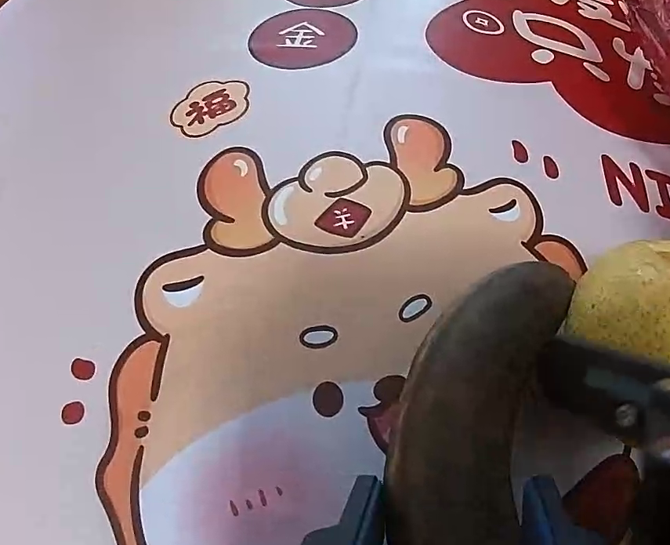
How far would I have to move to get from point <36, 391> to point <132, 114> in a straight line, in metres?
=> The distance is about 0.127 m.
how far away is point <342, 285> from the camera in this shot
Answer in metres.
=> It's about 0.156 m away.
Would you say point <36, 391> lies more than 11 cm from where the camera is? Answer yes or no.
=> yes
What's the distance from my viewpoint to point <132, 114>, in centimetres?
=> The depth is 20.3 cm.
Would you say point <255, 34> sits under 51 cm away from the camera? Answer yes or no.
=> yes
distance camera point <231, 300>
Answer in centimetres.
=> About 15.3 cm from the camera.
